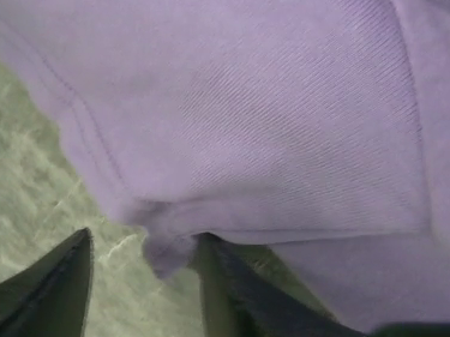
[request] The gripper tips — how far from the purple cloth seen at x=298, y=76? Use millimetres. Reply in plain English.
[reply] Distance from the claw tips to the purple cloth is estimated at 76 millimetres.
